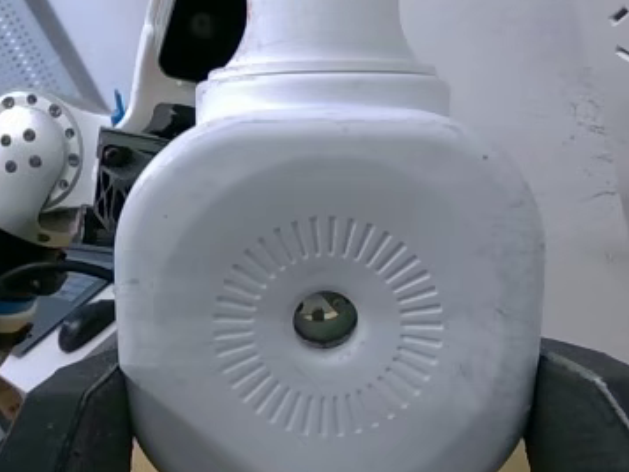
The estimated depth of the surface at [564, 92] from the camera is 313 mm.
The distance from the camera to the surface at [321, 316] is 92 mm.
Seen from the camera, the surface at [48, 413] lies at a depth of 76 mm.
